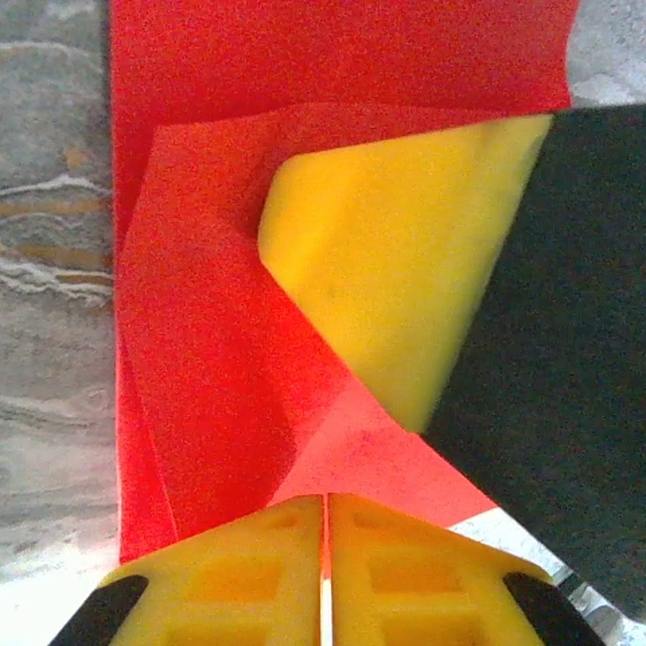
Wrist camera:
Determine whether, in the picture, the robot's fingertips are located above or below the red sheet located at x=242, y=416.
below
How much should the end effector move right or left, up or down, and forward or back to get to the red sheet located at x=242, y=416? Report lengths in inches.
left 0.6 / up 0.6 / forward 0.4
